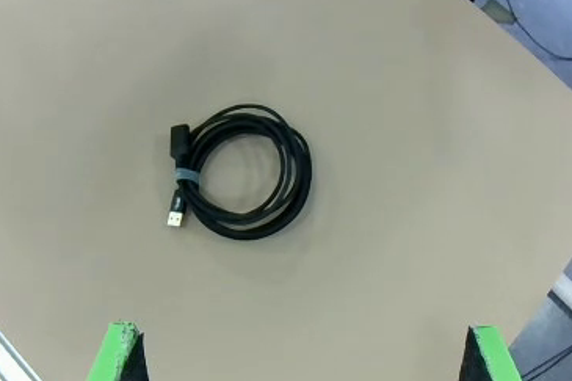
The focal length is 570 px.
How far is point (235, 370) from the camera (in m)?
0.478
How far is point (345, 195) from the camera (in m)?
0.534
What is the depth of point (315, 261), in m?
0.513
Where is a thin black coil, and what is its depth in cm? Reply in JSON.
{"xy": [292, 179], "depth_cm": 52.7}
